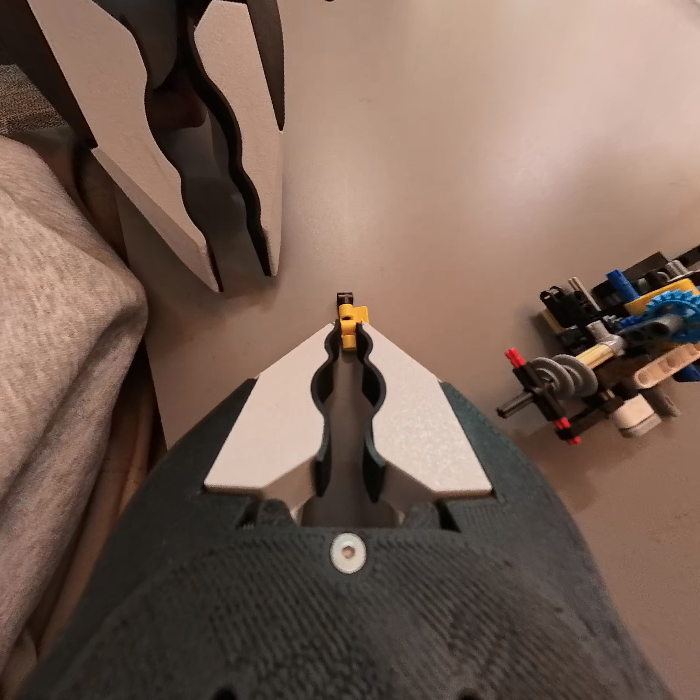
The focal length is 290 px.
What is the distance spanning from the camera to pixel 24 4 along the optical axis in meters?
0.085

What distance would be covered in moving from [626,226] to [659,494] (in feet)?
0.525

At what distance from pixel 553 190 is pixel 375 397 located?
198 millimetres

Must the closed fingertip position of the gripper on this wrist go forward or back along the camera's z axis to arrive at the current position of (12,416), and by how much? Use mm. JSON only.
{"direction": "back", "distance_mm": 61}

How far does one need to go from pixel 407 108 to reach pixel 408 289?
140 mm

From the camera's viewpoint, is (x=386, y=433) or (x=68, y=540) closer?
(x=386, y=433)

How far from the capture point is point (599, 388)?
0.390ft

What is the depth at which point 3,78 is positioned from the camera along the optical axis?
19.0cm

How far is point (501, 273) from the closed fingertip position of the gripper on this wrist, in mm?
98

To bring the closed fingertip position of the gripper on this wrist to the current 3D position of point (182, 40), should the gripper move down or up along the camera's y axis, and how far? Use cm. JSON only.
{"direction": "up", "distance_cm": 11.7}

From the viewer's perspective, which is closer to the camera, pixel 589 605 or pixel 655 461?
pixel 589 605

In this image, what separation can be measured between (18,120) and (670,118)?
45.1 cm

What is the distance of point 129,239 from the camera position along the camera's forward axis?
164 millimetres

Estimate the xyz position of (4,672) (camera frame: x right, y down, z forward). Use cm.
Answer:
(-12.6, 11.7, 10.7)

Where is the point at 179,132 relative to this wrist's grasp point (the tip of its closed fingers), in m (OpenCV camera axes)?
(-0.108, -0.124, 0.034)

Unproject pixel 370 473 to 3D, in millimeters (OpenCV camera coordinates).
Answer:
(5, 32, 77)

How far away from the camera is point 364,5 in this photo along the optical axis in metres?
0.233

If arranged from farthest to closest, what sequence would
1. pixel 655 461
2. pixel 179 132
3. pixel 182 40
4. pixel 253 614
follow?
pixel 179 132, pixel 655 461, pixel 182 40, pixel 253 614

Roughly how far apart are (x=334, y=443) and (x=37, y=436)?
10.8 cm

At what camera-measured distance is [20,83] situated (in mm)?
895

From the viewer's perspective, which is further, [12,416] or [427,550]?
[12,416]

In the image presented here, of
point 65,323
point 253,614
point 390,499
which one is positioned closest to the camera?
point 253,614

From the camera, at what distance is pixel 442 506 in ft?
0.203

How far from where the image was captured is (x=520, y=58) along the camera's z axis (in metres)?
0.228

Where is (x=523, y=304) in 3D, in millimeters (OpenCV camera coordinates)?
(101, -26, 170)

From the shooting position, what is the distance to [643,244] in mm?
187

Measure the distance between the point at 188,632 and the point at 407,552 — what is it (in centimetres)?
3.4
